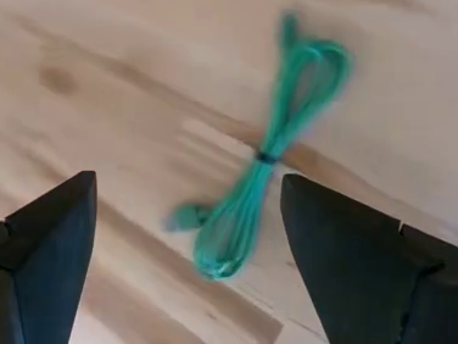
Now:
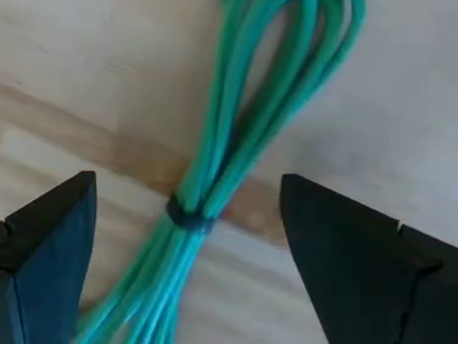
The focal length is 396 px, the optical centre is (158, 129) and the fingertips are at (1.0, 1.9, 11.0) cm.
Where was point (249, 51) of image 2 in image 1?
[294, 83]
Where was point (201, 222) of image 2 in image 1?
[269, 158]
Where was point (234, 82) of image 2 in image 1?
[281, 100]
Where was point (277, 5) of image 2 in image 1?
[300, 64]
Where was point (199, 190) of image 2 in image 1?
[268, 144]
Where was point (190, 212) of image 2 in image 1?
[263, 155]
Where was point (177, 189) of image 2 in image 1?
[260, 145]
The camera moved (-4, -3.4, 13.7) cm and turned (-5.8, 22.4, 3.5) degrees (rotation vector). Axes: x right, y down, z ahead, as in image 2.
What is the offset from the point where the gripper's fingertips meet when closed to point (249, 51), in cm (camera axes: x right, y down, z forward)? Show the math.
Match in image 1: (294, 83)
Lens distortion: small
Corrected for the turn = (294, 83) rotated by (5.8, -22.4, -3.5) degrees = (131, 41)
Parallax in x = 131 - 249 = -118 px
Pixels from centre = 131 - 158 = -27 px
Depth = (focal length * move right - pixels from centre * move ahead) / parallax = (396 * (-4) - (-27) * 13.7) / (-118) = (-1584 - (-369.9)) / (-118) = -1214.1 / (-118) = 10.3 cm
Right of the camera = (x - centre x) * depth / focal length = (249 - 158) * 10.3 / 396 = 2.4 cm
Down from the camera = (y - centre y) * depth / focal length = (51 - 129) * 10.3 / 396 = -2.0 cm
Offset = (right, down, depth) - fingertips = (2.4, -2.0, 10.3) - (1.0, 1.9, 11.0) = (1.4, -3.9, -0.7) cm
Would closing now pinch that exact spot? no
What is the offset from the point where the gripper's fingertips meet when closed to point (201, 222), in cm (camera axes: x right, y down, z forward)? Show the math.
Match in image 1: (269, 158)
Lens distortion: small
Corrected for the turn = (269, 158) rotated by (5.8, -22.4, -3.5) degrees = (111, 115)
Parallax in y = 115 - 222 = -107 px
Pixels from centre = 115 - 129 = -14 px
Depth = (focal length * move down - pixels from centre * move ahead) / parallax = (396 * (-3.4) - (-14) * 13.7) / (-107) = (-1346.4 - (-191.8)) / (-107) = -1154.6 / (-107) = 10.8 cm
Right of the camera = (x - centre x) * depth / focal length = (201 - 158) * 10.8 / 396 = 1.2 cm
Down from the camera = (y - centre y) * depth / focal length = (222 - 129) * 10.8 / 396 = 2.5 cm
Offset = (right, down, depth) - fingertips = (1.2, 2.5, 10.8) - (1.0, 1.9, 11.0) = (0.2, 0.6, -0.2) cm
Would closing now pinch that exact spot? yes
